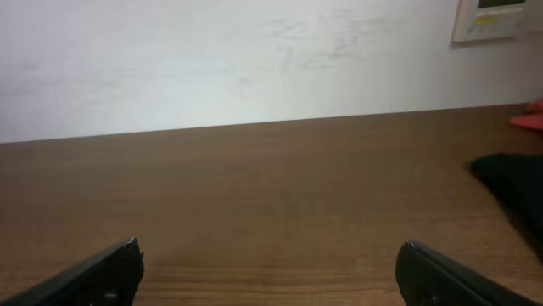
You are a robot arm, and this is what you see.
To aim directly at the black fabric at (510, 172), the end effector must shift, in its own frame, down.
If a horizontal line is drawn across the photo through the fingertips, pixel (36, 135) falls above it.
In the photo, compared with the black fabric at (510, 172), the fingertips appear lower.
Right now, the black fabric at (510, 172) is 15.7 inches from the gripper tips.
